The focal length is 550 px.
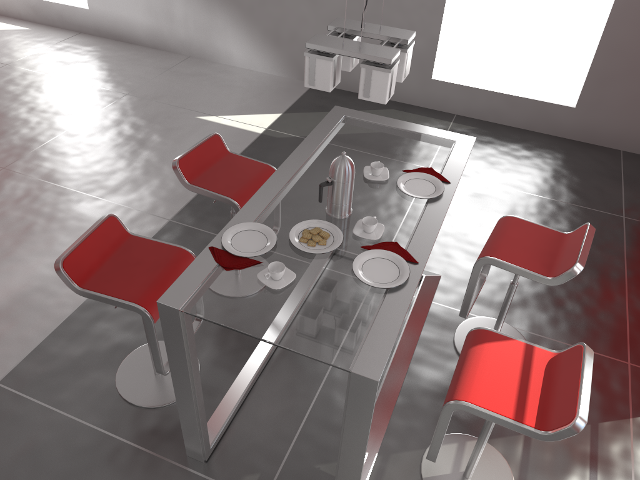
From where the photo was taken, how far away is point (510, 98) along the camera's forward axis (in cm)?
508

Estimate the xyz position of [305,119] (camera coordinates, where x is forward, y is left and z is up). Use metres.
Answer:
(5.13, 0.13, 1.11)

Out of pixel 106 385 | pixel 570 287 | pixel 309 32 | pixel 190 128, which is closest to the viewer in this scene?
pixel 106 385

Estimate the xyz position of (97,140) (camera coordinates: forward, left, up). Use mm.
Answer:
(4660, 1868, 838)

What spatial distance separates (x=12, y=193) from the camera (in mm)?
4020

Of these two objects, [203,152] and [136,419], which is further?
[203,152]

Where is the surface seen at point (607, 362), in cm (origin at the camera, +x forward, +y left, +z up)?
(307, -159, -68)

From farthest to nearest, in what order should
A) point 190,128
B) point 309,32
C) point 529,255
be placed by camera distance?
point 309,32 > point 190,128 > point 529,255

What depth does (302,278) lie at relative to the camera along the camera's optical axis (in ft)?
6.62

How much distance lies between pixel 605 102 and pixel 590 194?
99 centimetres

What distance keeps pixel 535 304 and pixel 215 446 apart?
2065 millimetres

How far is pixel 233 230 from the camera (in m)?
2.20

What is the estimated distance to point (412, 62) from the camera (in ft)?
17.2

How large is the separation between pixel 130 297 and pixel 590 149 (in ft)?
14.1

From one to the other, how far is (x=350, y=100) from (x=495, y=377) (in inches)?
155

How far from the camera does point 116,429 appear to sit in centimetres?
261

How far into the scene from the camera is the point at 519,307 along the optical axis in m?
3.36

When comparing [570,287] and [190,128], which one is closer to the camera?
[570,287]

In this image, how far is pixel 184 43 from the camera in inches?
240

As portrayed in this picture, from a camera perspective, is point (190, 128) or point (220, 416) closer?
point (220, 416)

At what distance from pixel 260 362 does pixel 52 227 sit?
1.87 meters

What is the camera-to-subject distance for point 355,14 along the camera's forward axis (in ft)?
17.0

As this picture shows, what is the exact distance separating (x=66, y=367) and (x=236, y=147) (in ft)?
7.82
